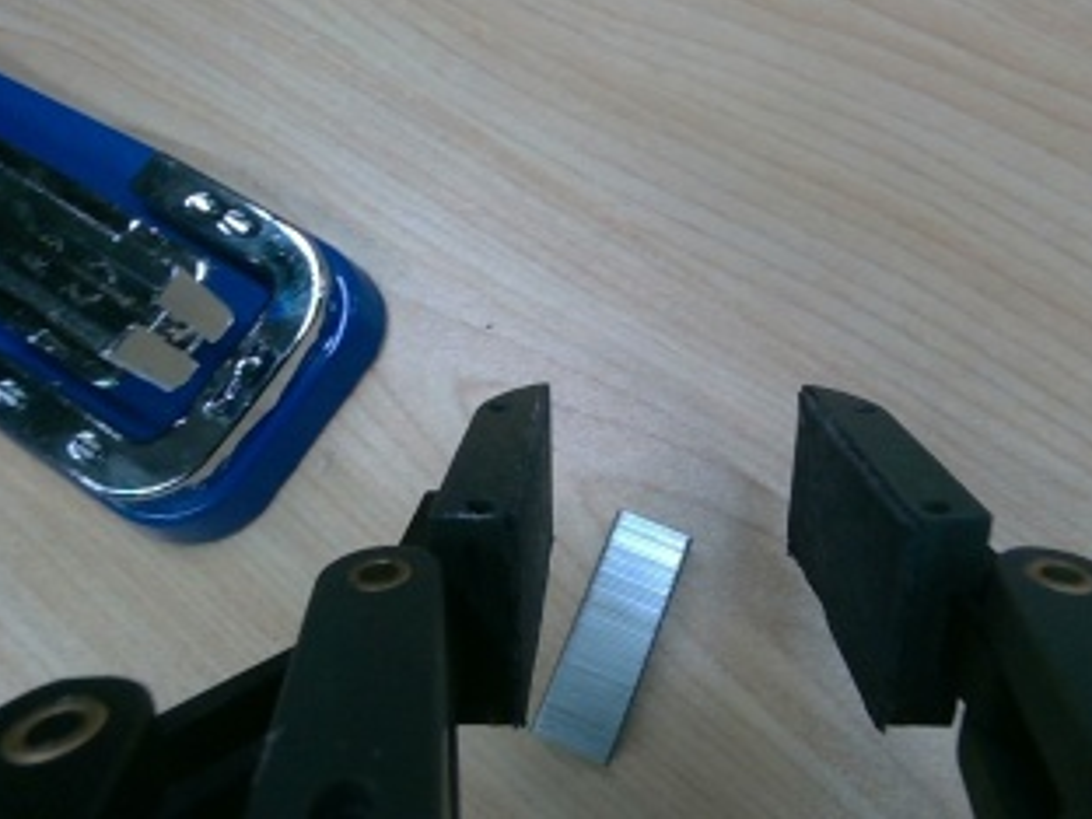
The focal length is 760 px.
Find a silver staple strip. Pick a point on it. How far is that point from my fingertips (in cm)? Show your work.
Where the fingertips would meet: pixel (671, 442), depth ≈ 11.2 cm
Silver staple strip: pixel (621, 617), depth ≈ 11.5 cm
Ahead = object depth - fingertip depth = 11.5 - 11.2 = 0.3 cm
Right of the fingertips ≈ -0.7 cm
Down from the fingertips ≈ 2.7 cm
Straight-line distance = sqrt(ahead^2 + right^2 + down^2) = sqrt(0.3^2 + (-0.7)^2 + 2.7^2) = 2.8 cm
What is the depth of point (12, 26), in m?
0.167
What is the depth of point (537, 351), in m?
0.138
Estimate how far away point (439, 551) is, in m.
0.070
